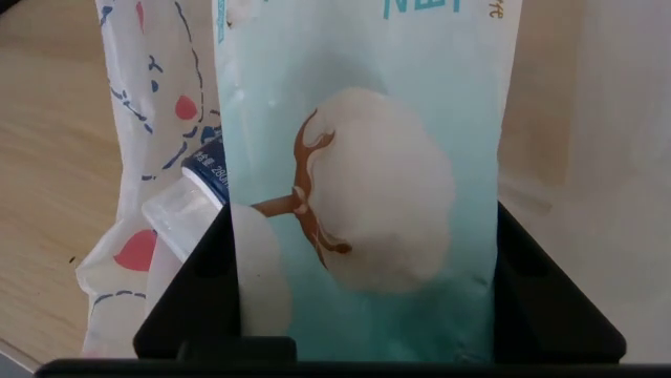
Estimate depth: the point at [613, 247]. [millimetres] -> ~125 millimetres.
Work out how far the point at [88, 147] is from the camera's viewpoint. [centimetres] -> ~24.1 centimetres.
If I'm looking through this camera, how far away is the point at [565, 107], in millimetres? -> ~154 millimetres.
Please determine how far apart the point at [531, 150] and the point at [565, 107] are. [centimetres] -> ~2.4 centimetres.
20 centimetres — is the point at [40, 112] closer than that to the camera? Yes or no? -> No.
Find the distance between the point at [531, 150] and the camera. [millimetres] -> ~160 millimetres.
